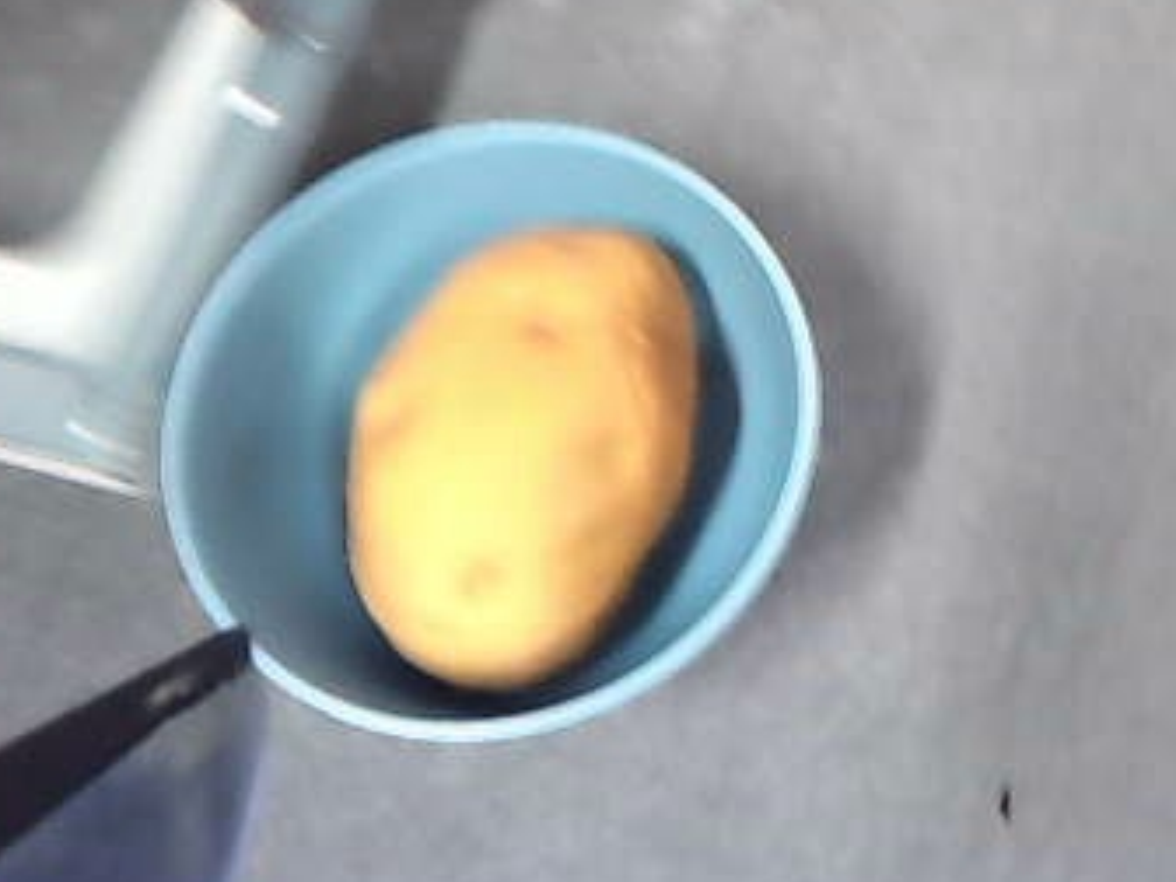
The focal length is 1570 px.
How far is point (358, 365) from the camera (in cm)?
33.5
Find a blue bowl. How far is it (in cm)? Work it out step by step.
Position in the image: (288, 334)
Edges: (166, 432), (817, 432)
Apparent size = 817 - 166 = 651 px
True size ≈ 12.1 cm
Distance = focal length × true size / apparent size = 1570 × 12.1 / 651 = 29.2 cm
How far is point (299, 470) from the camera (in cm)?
32.2
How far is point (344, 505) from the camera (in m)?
0.328
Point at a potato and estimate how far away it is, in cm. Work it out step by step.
Position in the image: (530, 407)
Edges: (499, 686), (541, 233)
Apparent size = √((541 - 499)² + (686 - 233)²) = 455 px
True size ≈ 8.8 cm
Distance = focal length × true size / apparent size = 1570 × 8.8 / 455 = 30.4 cm
